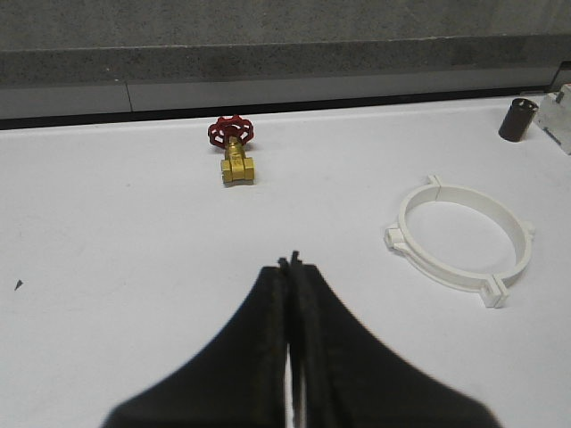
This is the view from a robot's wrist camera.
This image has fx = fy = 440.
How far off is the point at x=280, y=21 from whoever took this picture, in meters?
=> 0.547 meters
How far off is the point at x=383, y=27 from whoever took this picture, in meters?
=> 0.550 meters
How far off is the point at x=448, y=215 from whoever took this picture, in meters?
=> 0.457 meters
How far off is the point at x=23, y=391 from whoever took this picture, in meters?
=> 0.309 meters
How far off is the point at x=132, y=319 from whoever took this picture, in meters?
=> 0.353 meters
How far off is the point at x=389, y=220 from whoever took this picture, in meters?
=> 0.447 meters
